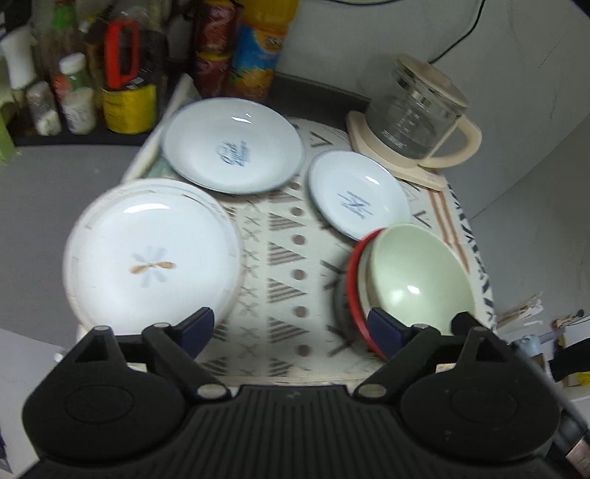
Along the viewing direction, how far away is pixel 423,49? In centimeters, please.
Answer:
40 cm
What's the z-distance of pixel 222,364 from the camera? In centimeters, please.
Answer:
26 cm
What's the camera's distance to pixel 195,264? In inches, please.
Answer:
11 in
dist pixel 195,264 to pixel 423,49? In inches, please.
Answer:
22 in
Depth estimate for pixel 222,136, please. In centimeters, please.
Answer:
39 cm
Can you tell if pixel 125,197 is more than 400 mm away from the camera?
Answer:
Nope
